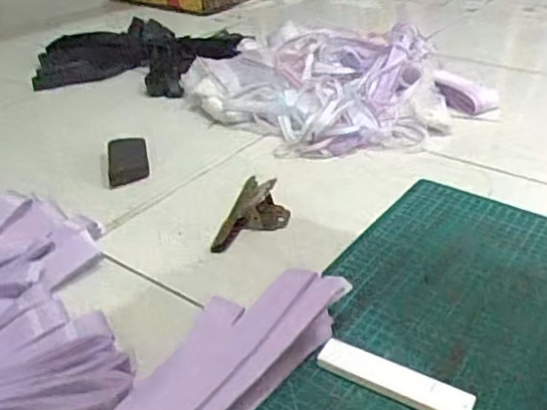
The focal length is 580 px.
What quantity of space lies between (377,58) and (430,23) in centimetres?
70.2

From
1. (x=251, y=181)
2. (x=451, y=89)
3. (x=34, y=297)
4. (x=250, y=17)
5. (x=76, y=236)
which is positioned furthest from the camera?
(x=250, y=17)

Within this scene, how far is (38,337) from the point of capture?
1.490 feet

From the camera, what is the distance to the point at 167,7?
1322 millimetres

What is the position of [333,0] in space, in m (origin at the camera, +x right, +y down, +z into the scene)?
(0.150, -0.511, 1.456)

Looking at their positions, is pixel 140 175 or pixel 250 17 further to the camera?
pixel 250 17

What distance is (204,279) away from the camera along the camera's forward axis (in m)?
0.549

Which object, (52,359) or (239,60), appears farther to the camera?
(239,60)

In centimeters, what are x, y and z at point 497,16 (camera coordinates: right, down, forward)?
(56.7, -47.8, 147.6)

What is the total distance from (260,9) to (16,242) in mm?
968

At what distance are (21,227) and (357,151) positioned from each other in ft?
1.341

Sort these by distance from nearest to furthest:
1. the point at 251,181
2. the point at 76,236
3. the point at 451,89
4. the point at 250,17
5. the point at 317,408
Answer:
1. the point at 317,408
2. the point at 76,236
3. the point at 251,181
4. the point at 451,89
5. the point at 250,17

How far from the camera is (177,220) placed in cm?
63.0

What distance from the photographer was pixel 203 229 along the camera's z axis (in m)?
0.616

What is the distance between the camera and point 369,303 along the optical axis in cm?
51.8

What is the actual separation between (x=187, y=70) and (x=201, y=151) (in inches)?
7.89

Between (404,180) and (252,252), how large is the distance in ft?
0.781

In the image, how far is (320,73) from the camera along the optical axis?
2.735ft

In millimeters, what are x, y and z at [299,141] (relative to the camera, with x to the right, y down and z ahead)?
(33, -83, 753)

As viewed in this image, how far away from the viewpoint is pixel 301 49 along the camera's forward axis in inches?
34.07

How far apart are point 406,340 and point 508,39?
123.9cm

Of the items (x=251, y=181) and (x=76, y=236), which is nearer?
(x=76, y=236)

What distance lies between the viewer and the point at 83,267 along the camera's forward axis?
1.790ft
